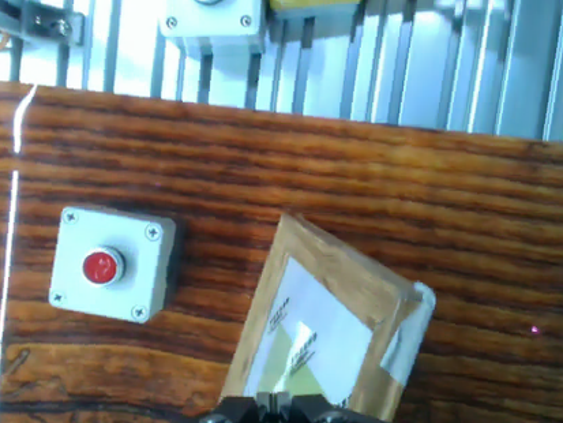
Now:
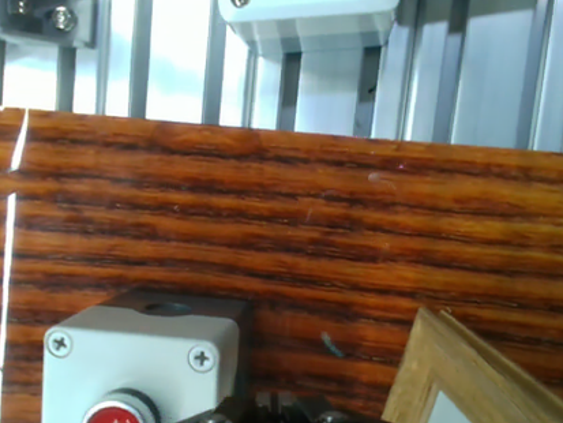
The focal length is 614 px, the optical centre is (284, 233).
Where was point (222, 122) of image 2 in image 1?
[163, 96]
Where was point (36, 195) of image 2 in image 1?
[40, 140]
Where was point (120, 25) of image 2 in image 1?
[99, 33]
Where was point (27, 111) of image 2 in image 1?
[37, 86]
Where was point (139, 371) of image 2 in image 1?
[116, 236]
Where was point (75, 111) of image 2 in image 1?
[68, 86]
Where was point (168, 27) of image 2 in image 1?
[129, 36]
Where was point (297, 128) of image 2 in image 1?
[210, 102]
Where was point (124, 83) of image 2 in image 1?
[100, 70]
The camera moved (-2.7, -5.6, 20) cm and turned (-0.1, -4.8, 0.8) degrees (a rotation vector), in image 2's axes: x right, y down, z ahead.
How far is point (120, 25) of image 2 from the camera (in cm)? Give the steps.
Match in image 1: (99, 33)
Lens distortion: small
With the camera's turn undone = (99, 33) rotated by (0.1, 4.8, -0.8) degrees = (151, 38)
Disparity in x = 151 - 120 = 31 px
Pixels from centre = 151 - 284 = -133 px
Depth = (focal length * move right - pixels from centre * move ahead) / disparity = (614 * (-2.7) - (-133) * 20) / 31 = (-1657.8 - (-2660)) / 31 = 1002.2 / 31 = 32.3 cm
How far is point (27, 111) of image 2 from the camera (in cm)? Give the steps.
Match in image 1: (37, 86)
Lens distortion: small
With the camera's turn undone = (37, 86) rotated by (0.1, 4.8, -0.8) degrees = (93, 92)
Disparity in x = 93 - 27 = 66 px
Pixels from centre = 93 - 284 = -191 px
Depth = (focal length * move right - pixels from centre * move ahead) / disparity = (614 * (-2.7) - (-191) * 20) / 66 = (-1657.8 - (-3820)) / 66 = 2162.2 / 66 = 32.8 cm
